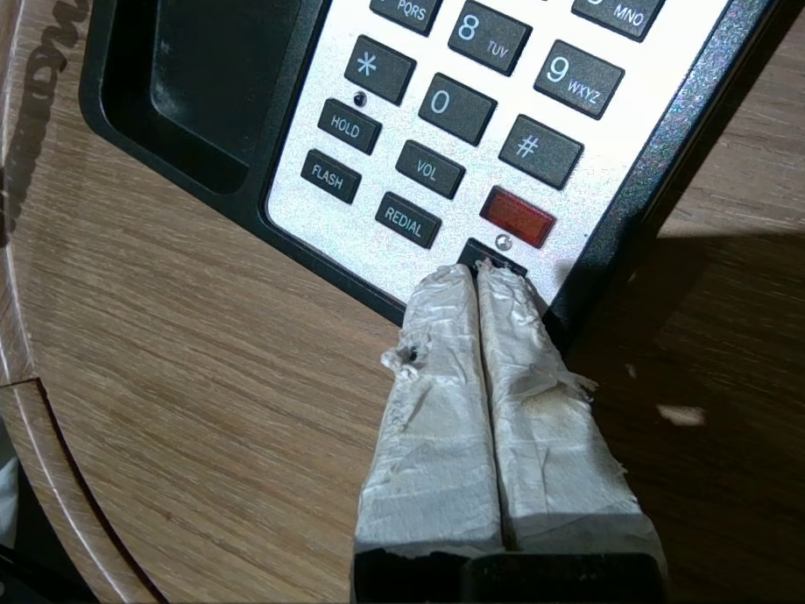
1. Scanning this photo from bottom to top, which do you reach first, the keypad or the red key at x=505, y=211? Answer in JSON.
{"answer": "the red key"}
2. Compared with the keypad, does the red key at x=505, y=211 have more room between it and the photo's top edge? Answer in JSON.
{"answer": "yes"}
